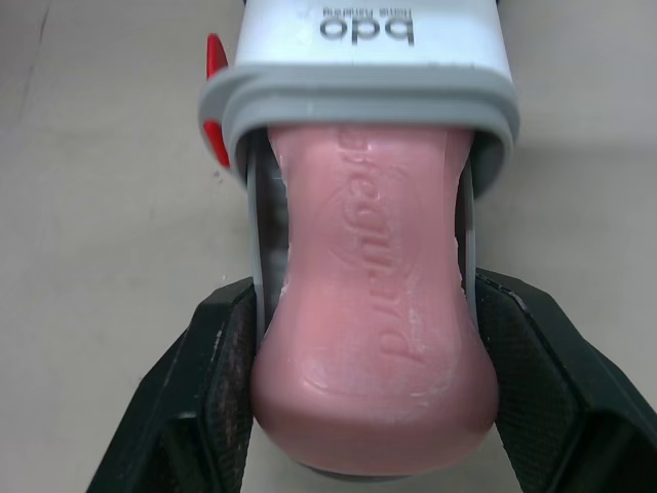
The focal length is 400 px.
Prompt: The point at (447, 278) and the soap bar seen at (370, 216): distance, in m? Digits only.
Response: 0.018

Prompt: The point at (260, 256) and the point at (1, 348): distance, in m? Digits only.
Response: 0.090

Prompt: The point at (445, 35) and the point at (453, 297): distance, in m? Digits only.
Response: 0.053

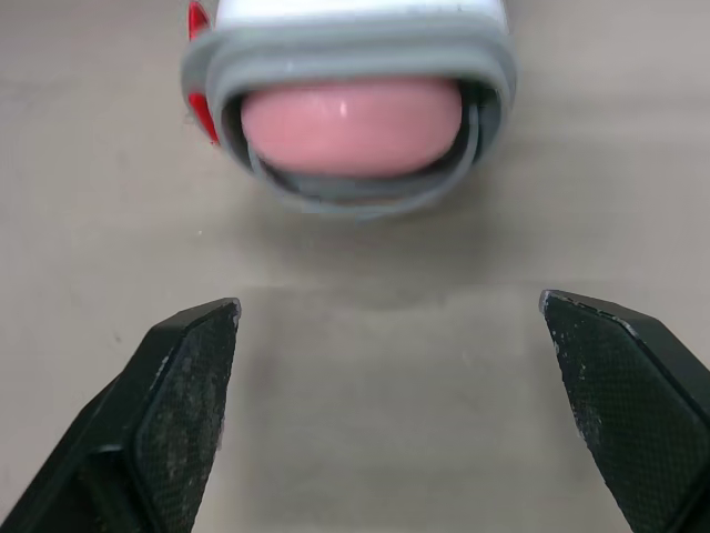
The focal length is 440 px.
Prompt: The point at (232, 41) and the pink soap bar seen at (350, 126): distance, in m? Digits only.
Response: 0.026

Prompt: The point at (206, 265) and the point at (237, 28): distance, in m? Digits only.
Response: 0.064

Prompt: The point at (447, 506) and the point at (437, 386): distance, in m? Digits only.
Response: 0.027

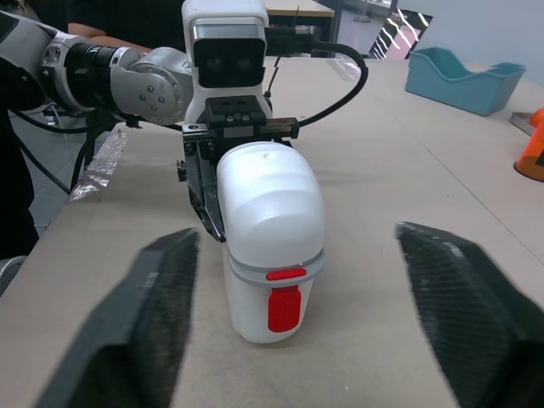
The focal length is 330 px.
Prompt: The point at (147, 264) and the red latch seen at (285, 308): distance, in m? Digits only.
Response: 0.097

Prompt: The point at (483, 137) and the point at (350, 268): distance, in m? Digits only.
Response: 0.344

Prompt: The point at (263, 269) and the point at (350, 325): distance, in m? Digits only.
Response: 0.091

